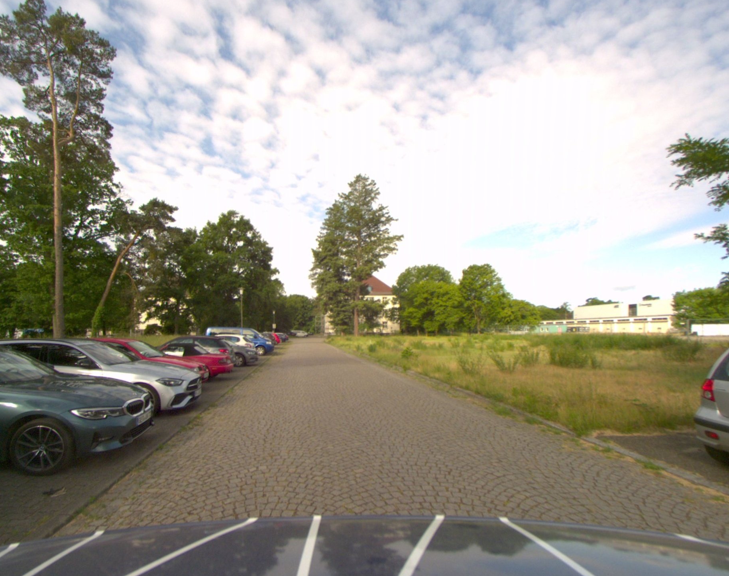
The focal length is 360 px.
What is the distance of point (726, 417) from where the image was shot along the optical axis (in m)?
3.96

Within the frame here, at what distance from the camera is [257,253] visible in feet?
245

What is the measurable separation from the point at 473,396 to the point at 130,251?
160 ft

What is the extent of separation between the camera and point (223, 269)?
7309cm

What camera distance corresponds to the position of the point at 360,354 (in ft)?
81.3

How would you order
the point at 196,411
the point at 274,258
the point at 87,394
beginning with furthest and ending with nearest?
the point at 274,258
the point at 196,411
the point at 87,394

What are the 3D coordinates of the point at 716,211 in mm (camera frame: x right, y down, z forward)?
(5876, -1223, 7243)

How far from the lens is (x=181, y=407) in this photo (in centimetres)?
628

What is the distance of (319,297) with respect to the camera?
70.8m

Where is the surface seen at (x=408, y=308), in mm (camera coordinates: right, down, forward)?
(7969, 4181, 71762)

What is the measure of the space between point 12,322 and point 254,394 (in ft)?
227

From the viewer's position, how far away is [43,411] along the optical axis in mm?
3457

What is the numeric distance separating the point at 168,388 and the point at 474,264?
57934 mm

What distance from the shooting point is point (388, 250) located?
63.5 metres

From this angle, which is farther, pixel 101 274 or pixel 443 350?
pixel 101 274

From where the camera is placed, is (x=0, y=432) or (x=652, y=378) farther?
(x=652, y=378)

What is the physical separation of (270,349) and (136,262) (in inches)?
1324

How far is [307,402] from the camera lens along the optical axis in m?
8.15

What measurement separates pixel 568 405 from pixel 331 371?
8.87 m

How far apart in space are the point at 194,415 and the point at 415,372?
8.41 meters

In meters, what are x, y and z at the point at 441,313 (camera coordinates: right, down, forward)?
(13.65, 4.97, 70.08)

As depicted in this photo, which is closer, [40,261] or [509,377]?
[509,377]

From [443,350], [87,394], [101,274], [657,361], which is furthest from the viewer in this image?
[101,274]
